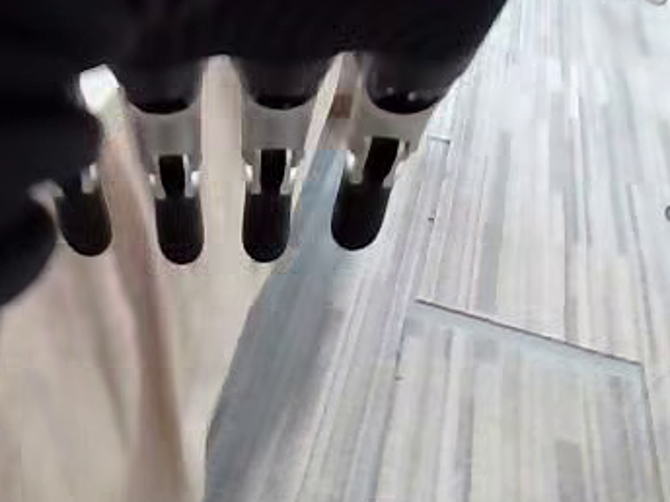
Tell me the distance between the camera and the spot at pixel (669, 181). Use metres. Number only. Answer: 1.20
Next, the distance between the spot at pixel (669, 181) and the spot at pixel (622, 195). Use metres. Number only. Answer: 0.11
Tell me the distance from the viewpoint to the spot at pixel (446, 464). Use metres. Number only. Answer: 0.68
